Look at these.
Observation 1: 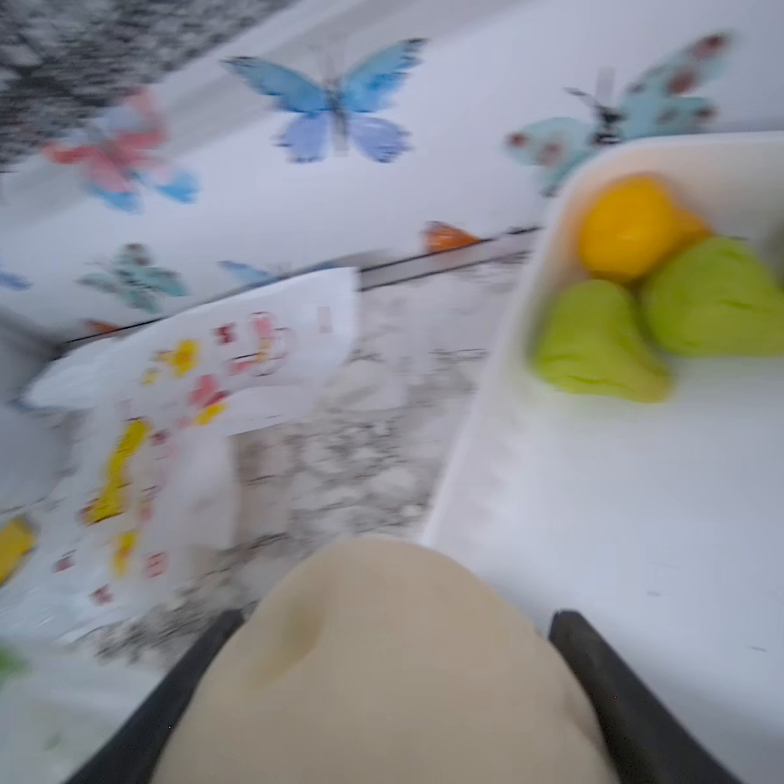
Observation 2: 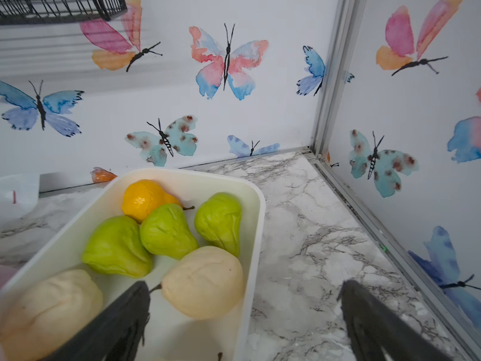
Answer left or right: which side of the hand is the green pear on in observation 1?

right

